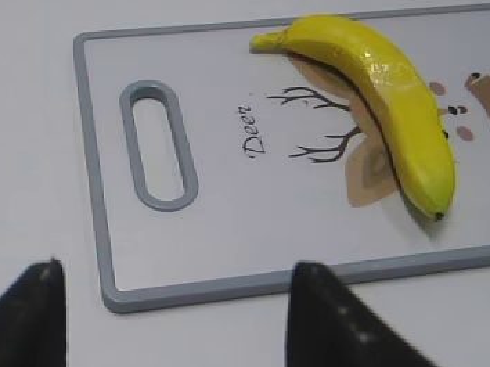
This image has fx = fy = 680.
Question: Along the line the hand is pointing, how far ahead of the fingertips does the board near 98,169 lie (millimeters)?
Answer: 292 millimeters in the pointing direction.

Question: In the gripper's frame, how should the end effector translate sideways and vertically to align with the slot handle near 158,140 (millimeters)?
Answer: Shift 8 millimeters to the left and 89 millimeters down.

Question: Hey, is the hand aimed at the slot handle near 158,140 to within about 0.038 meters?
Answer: no

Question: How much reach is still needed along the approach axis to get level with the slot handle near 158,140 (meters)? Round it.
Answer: That'd be 0.32 meters.

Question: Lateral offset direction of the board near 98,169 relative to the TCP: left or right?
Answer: I'm going with left.

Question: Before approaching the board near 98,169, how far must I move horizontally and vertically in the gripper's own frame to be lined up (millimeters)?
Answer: The in-plane displacement from the gripper axis to the board near 98,169 amounts to 45 millimeters to the left and 98 millimeters down.

